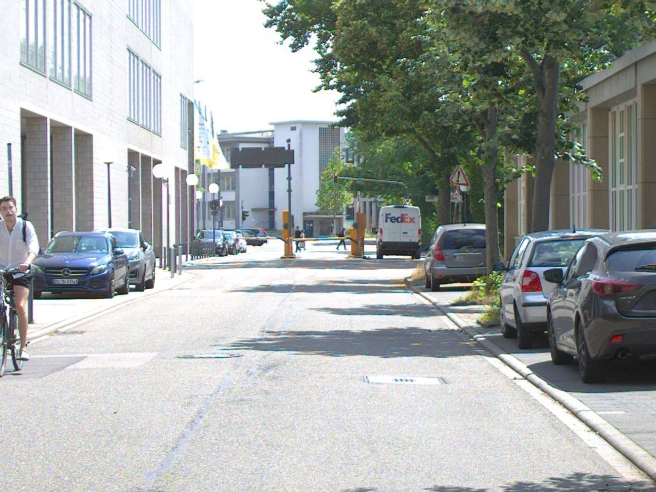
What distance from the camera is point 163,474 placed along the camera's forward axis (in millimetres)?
12053

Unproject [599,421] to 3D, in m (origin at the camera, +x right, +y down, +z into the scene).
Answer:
(2.14, 1.37, 15.16)

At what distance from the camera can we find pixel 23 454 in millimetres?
13224

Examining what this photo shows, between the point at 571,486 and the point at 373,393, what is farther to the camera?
the point at 373,393

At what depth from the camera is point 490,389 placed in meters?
18.6

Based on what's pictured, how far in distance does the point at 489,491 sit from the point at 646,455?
6.57 ft

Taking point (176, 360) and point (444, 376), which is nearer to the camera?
point (444, 376)

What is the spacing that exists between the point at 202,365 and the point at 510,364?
3.57m

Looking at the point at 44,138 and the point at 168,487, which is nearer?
the point at 168,487

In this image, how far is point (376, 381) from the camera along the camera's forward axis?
19.2 metres

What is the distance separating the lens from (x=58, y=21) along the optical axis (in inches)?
2255

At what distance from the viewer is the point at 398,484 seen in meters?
11.5

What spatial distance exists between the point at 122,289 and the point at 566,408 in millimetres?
26245

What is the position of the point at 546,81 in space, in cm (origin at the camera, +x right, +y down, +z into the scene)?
(347, -260, 3071)

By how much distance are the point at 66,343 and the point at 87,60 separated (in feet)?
122

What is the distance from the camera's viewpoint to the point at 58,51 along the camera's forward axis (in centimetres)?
5720

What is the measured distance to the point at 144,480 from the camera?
38.5 feet

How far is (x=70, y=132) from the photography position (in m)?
62.8

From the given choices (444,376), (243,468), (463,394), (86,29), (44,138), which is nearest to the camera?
(243,468)

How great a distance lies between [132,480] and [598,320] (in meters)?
8.20

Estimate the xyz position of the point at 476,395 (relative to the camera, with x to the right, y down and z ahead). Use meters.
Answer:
(1.38, 1.38, 17.94)

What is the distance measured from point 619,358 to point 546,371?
224 centimetres

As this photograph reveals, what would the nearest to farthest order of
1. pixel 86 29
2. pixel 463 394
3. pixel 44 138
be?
pixel 463 394 → pixel 44 138 → pixel 86 29
